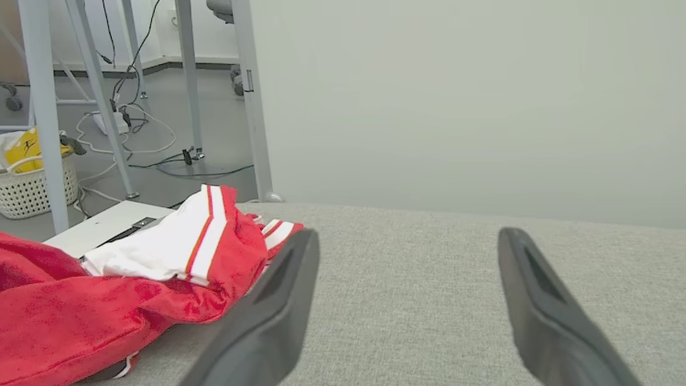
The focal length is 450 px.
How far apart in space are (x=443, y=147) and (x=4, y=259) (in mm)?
542

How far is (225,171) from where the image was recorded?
1.555 m

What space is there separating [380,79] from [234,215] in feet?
1.205

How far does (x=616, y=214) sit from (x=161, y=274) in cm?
63.7

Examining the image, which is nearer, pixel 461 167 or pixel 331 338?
pixel 331 338

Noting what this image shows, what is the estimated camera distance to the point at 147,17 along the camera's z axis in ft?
9.248

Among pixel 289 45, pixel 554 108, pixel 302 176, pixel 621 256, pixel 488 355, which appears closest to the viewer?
pixel 488 355

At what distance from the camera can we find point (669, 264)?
352 millimetres

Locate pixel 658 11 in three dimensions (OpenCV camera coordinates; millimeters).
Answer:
(393, -228, 522)

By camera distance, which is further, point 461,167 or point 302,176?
point 302,176

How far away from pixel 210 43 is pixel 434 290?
312.0 centimetres

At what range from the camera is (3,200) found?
1267 mm

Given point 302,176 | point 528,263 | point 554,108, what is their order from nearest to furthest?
point 528,263, point 554,108, point 302,176

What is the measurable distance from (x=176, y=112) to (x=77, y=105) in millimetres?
589

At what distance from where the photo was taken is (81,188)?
1.453 metres

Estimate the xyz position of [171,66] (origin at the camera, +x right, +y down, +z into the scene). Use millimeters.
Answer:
(-1155, -859, 3191)

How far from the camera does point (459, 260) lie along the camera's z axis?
369mm

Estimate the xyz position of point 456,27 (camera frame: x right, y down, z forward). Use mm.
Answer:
(153, -224, 600)

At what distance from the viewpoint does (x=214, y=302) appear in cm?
28.6

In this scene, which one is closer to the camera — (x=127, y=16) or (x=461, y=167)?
(x=461, y=167)

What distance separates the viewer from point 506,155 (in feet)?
2.146

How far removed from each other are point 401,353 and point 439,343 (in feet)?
0.087

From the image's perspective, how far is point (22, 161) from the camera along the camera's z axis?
1242mm
